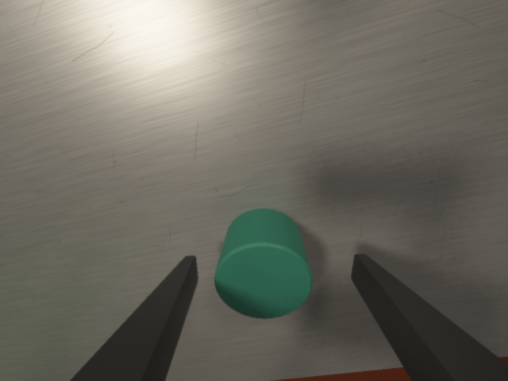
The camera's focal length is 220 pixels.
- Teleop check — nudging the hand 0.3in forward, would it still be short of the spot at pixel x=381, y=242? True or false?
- true
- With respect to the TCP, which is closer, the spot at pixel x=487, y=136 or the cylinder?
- The cylinder is closer.
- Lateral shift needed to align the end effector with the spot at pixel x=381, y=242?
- Around 2.4in to the right.
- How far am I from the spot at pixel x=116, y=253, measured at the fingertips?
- That's about 3.9in.
